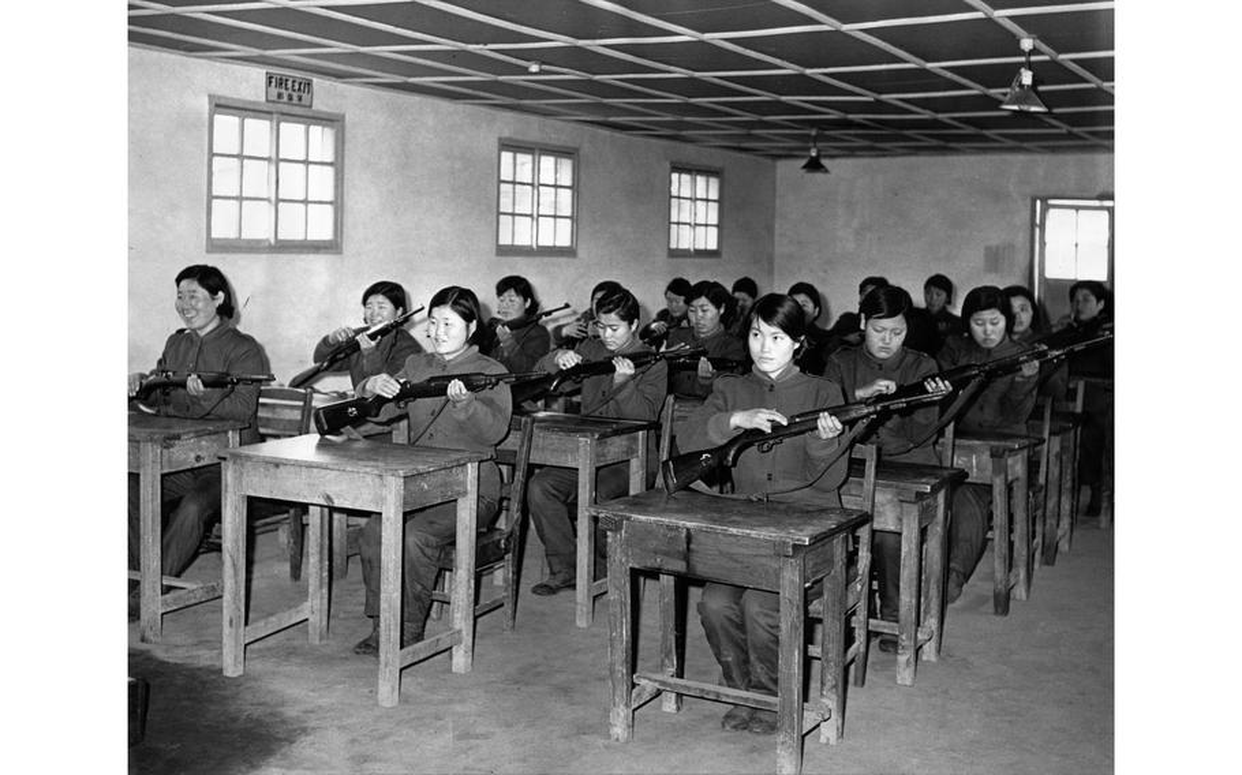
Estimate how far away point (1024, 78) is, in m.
5.500
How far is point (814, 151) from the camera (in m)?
10.000
